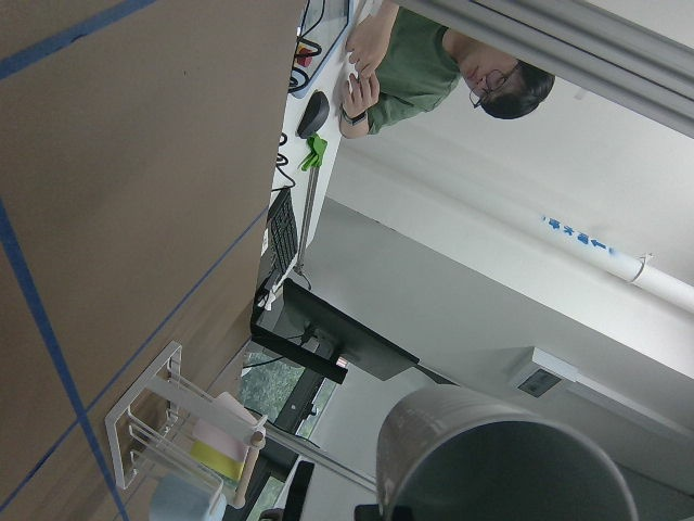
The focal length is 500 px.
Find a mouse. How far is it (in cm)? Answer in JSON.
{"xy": [317, 111], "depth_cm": 107.9}
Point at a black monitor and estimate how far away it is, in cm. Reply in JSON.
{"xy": [317, 319], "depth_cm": 112.8}
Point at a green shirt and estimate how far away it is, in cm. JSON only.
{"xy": [418, 73], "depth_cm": 140.6}
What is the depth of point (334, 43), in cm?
95.2
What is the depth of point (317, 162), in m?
1.30
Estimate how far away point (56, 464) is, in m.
0.53
